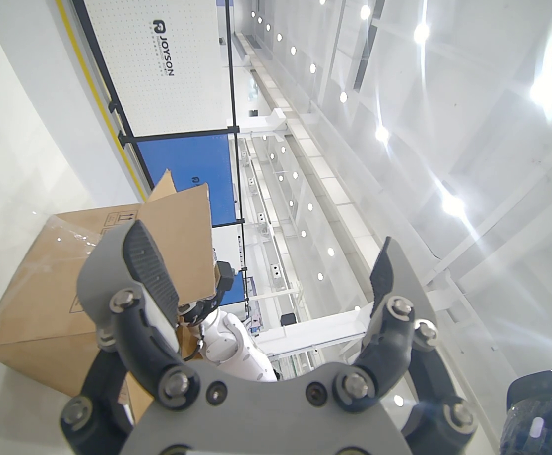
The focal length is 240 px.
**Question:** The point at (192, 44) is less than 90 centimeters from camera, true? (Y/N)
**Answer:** N

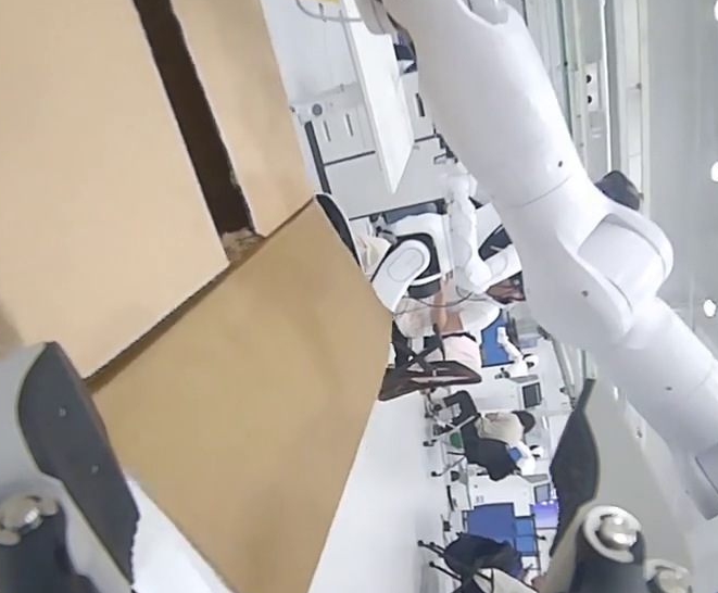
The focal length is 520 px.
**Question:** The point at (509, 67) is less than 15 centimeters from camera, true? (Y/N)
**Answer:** N

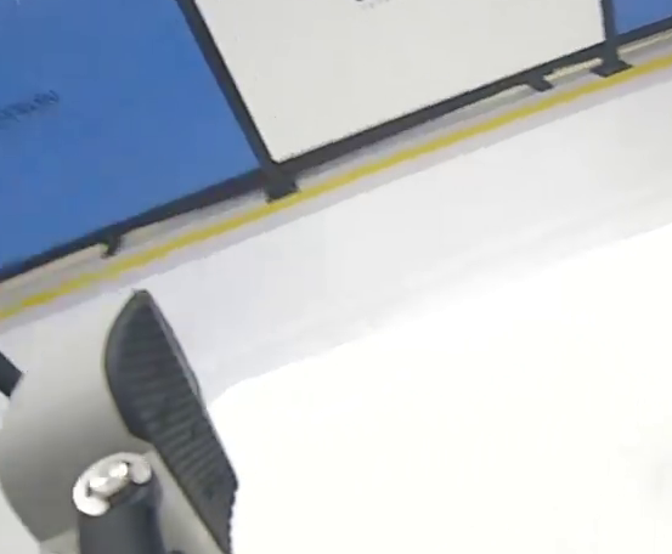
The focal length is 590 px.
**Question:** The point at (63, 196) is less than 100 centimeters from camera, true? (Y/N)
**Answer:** N

